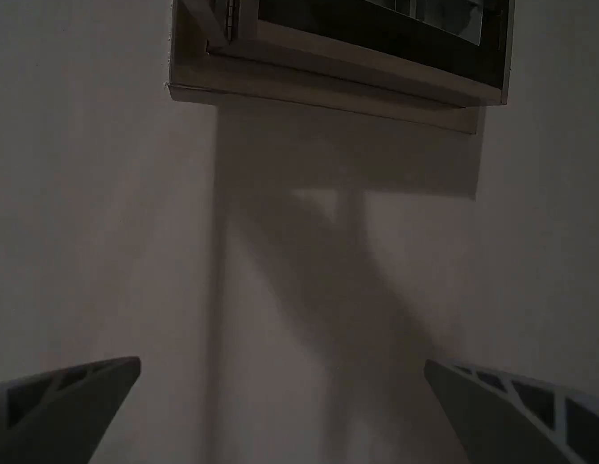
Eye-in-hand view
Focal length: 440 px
Prompt: what is distance of the surface at x=155, y=51 to the camera
Response: The camera is 27.7 cm from the surface at x=155, y=51.

Prompt: Give me the difference in range between the surface at x=550, y=89 and the surface at x=79, y=38, the first being farther.
Response: Close to 31.5 cm.

Prompt: How far back from the lens is the surface at x=425, y=41?
Response: 35.2 cm or so.

Prompt: Work out how far the surface at x=359, y=73 is from the camera's viewpoint.
Response: Roughly 33.5 cm.

Prompt: Find the distance between the surface at x=380, y=248 and the surface at x=359, y=73.
Response: I'd say 17.1 cm.

Prompt: Find the distance between the surface at x=155, y=51 and the surface at x=563, y=219.
Response: ~60.4 cm

